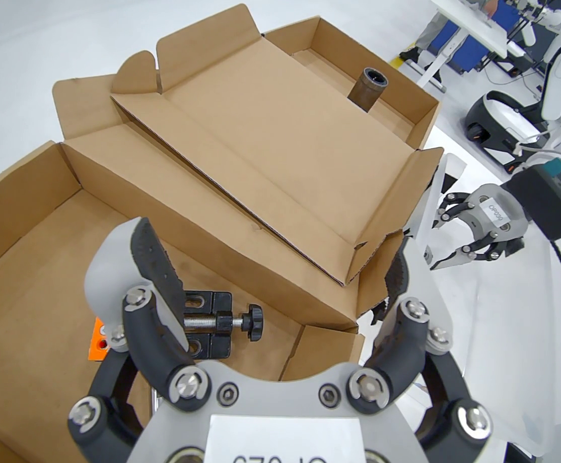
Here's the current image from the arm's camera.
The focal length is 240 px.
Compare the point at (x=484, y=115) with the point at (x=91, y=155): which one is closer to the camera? The point at (x=91, y=155)
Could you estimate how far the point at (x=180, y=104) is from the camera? 28.7 centimeters
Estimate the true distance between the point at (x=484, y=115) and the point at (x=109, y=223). 257.6 centimeters
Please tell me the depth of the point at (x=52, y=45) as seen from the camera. 109.3 centimeters
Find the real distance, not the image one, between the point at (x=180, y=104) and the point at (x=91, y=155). 13.1 centimeters
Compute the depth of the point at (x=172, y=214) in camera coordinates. 20.8 centimeters
